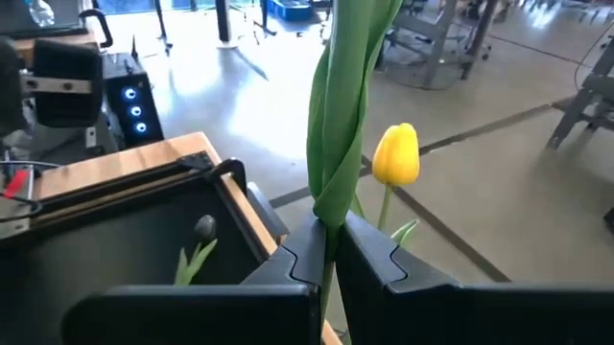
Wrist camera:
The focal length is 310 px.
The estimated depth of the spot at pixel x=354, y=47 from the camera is 7.6 cm.
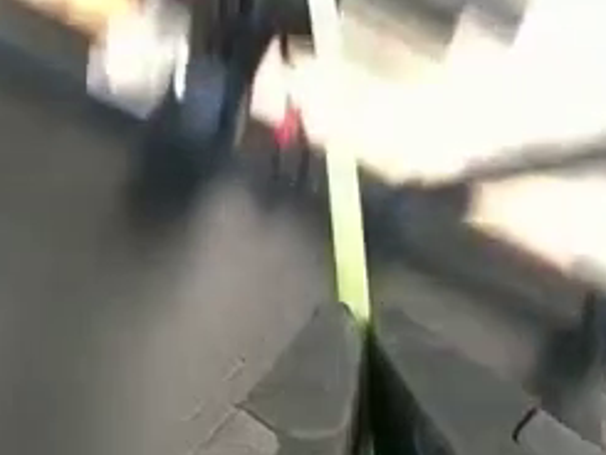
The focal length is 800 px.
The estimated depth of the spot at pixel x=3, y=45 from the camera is 54.4 cm.
